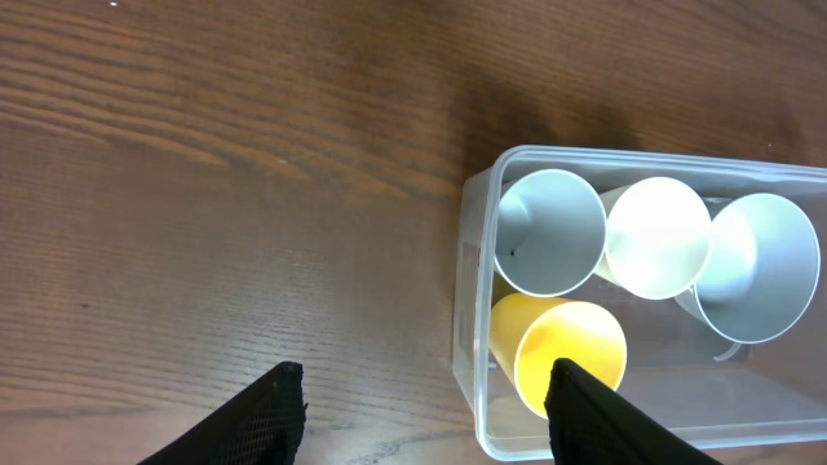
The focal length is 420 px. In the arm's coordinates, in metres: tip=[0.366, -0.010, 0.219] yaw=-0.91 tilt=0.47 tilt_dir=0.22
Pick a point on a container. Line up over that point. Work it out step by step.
Container: at (737, 398)
Going straight down, the gripper lands at: (353, 265)
Gap right in the picture ≈ 0.326 m
Gap up in the picture ≈ -0.118 m
Picture right, in the arm's axes = (cos(yaw), sin(yaw)) = (cos(-0.91), sin(-0.91)) = (0.614, -0.790)
Picture up, in the arm's axes = (-sin(yaw), cos(yaw)) = (0.790, 0.614)
Move = gap right * picture right + gap up * picture up = 0.326 * (0.614, -0.790) + (-0.118) * (0.790, 0.614) = (0.107, -0.330) m
Goal = tip + move = (0.366, -0.010) + (0.107, -0.330) = (0.473, -0.340) m
Distance to move = sqrt(0.107^2 + (-0.330)^2) = 0.347 m
Lined up already (within 0.02 m)? 0.347 >= 0.02, so no
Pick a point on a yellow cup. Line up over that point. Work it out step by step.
Yellow cup: at (556, 333)
Going straight down, the gripper lands at: (353, 265)
Gap right in the picture ≈ 0.149 m
Gap up in the picture ≈ -0.051 m
Picture right, in the arm's axes = (cos(yaw), sin(yaw)) = (cos(-0.91), sin(-0.91)) = (0.614, -0.790)
Picture up, in the arm's axes = (-sin(yaw), cos(yaw)) = (0.790, 0.614)
Move = gap right * picture right + gap up * picture up = 0.149 * (0.614, -0.790) + (-0.051) * (0.790, 0.614) = (0.051, -0.149) m
Goal = tip + move = (0.366, -0.010) + (0.051, -0.149) = (0.417, -0.159) m
Distance to move = sqrt(0.051^2 + (-0.149)^2) = 0.157 m
Lined up already (within 0.02 m)? 0.157 >= 0.02, so no
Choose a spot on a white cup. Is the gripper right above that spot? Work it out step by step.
White cup: at (659, 224)
Going straight down, the gripper lands at: (353, 265)
Gap right in the picture ≈ 0.198 m
Gap up in the picture ≈ 0.033 m
Picture right, in the arm's axes = (cos(yaw), sin(yaw)) = (cos(-0.91), sin(-0.91)) = (0.614, -0.790)
Picture up, in the arm's axes = (-sin(yaw), cos(yaw)) = (0.790, 0.614)
Move = gap right * picture right + gap up * picture up = 0.198 * (0.614, -0.790) + 0.033 * (0.790, 0.614) = (0.148, -0.136) m
Goal = tip + move = (0.366, -0.010) + (0.148, -0.136) = (0.514, -0.146) m
Distance to move = sqrt(0.148^2 + (-0.136)^2) = 0.201 m
Lined up (within 0.02 m)? 0.201 >= 0.02, so no
